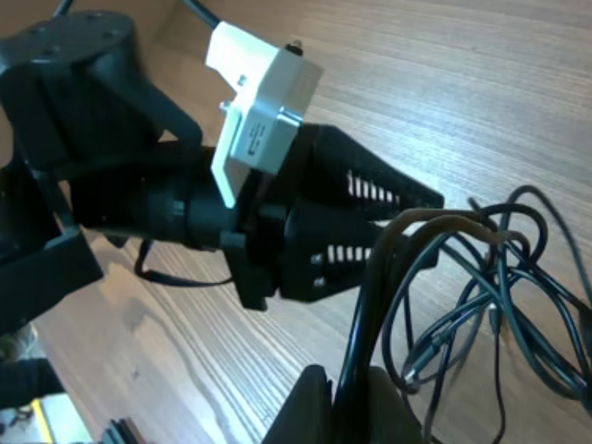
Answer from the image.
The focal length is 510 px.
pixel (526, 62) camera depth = 46.5 cm
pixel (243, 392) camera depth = 57.6 cm
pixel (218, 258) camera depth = 65.4 cm
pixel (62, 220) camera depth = 26.9 cm
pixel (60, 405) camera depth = 211.8 cm
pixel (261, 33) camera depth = 72.7 cm
